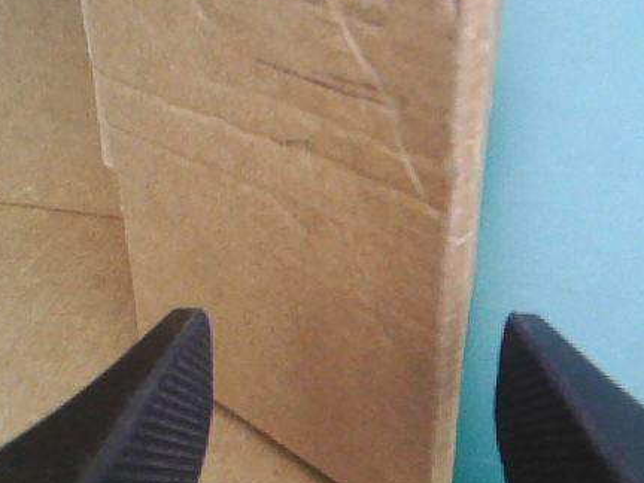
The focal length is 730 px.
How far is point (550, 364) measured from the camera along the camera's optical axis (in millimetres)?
101

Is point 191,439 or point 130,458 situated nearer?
point 130,458

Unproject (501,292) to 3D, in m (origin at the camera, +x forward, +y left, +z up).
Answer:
(0.249, -0.060, -0.017)

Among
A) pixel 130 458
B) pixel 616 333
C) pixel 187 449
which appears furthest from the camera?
pixel 616 333

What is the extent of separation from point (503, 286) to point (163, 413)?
172 mm

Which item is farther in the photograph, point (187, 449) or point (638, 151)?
point (638, 151)

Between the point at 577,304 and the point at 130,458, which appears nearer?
the point at 130,458

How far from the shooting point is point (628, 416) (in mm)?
89

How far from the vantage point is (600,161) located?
0.824 ft

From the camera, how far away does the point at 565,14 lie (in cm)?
26.3

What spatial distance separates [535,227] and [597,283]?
0.027 metres

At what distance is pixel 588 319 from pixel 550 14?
111 mm

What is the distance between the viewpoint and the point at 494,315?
24.8 cm

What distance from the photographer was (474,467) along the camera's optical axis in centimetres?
24.0

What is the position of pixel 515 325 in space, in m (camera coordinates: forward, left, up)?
(0.113, -0.029, -0.013)

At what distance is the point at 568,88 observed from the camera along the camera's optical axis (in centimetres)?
25.8

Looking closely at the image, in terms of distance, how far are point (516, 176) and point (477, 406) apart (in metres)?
0.078

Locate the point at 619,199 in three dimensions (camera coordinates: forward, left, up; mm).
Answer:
(248, -101, 14)

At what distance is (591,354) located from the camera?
24.1 cm

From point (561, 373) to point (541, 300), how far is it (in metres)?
0.154

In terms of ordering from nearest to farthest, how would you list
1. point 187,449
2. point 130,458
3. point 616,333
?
point 130,458 → point 187,449 → point 616,333

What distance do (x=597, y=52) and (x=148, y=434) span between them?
0.734 ft

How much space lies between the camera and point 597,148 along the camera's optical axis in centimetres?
25.2
